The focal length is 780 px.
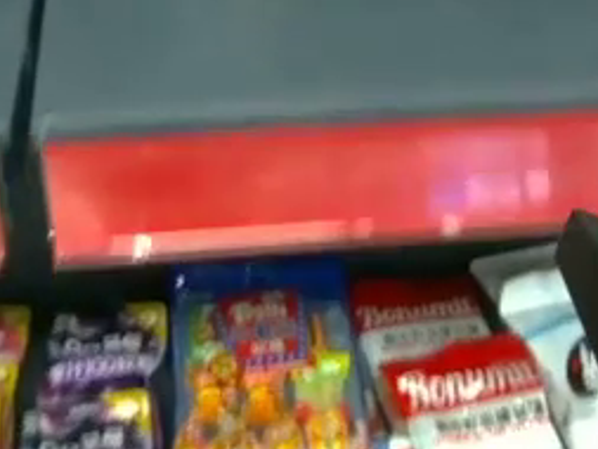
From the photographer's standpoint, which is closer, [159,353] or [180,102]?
[180,102]

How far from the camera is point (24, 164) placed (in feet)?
0.88

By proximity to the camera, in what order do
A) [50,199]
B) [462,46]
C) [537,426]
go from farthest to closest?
[537,426], [462,46], [50,199]

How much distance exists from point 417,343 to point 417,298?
0.213ft

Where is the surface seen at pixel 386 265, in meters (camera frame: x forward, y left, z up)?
(0.781, -0.082, -0.042)

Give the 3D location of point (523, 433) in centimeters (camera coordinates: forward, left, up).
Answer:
(62.6, -17.3, -16.4)

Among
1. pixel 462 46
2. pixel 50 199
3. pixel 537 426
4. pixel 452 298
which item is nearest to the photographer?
pixel 50 199

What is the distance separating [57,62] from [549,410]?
0.52m

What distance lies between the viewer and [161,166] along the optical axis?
26.8 cm

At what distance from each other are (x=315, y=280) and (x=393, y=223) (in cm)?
44.8

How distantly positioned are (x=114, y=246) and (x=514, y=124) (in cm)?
14.7

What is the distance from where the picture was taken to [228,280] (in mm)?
718

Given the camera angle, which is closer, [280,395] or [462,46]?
[462,46]

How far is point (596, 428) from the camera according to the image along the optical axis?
641 mm

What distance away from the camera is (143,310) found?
0.69 meters

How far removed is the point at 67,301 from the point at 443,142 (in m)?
0.51

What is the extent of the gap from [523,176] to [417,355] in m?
0.40

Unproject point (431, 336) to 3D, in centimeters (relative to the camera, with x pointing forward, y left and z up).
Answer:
(69.7, -11.3, -9.9)

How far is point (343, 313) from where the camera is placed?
2.328ft

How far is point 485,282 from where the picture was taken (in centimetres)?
74.3

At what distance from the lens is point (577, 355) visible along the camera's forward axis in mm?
671

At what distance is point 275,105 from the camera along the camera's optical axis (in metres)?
0.28

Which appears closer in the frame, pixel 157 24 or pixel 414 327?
pixel 157 24
